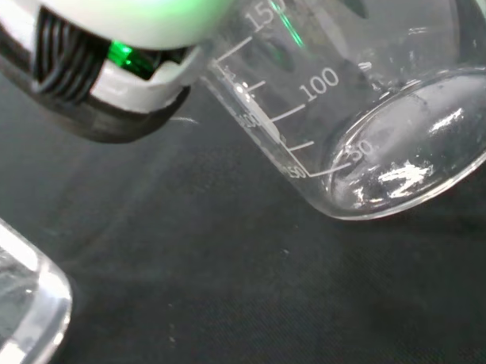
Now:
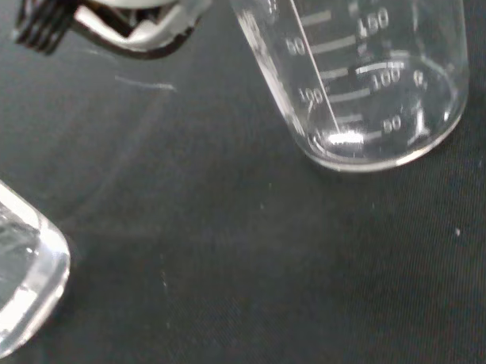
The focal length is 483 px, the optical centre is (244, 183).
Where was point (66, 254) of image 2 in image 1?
[68, 299]
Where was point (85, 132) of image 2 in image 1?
[100, 167]
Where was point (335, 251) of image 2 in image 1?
[372, 307]
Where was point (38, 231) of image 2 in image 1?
[37, 274]
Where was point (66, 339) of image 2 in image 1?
out of view
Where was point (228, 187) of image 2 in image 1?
[248, 228]
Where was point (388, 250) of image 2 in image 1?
[437, 309]
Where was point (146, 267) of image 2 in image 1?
[153, 317]
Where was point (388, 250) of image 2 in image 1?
[436, 309]
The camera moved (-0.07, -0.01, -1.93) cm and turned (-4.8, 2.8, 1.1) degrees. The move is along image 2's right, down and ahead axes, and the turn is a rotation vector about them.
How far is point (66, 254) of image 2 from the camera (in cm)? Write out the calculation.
In image 1: (68, 299)
Lens distortion: small
Without the rotation = (68, 299) rotated by (4.8, -2.8, -1.1) degrees = (46, 262)
Shift in x = 46 - 66 = -20 px
Pixels from centre = 46 - 244 = -198 px
Depth = (focal length * move right - pixels from centre * move ahead) / shift = (483 * (-0.07) - (-198) * (-1.93)) / (-20) = (-33.81 - 382.14) / (-20) = -415.95 / (-20) = 20.8 cm
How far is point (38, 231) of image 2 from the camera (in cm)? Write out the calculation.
In image 1: (37, 274)
Lens distortion: small
Without the rotation = (37, 274) rotated by (4.8, -2.8, -1.1) degrees = (13, 238)
Shift in x = 13 - 38 = -25 px
Pixels from centre = 13 - 244 = -231 px
Depth = (focal length * move right - pixels from centre * move ahead) / shift = (483 * (-0.07) - (-231) * (-1.93)) / (-25) = (-33.81 - 445.83) / (-25) = -479.64 / (-25) = 19.2 cm
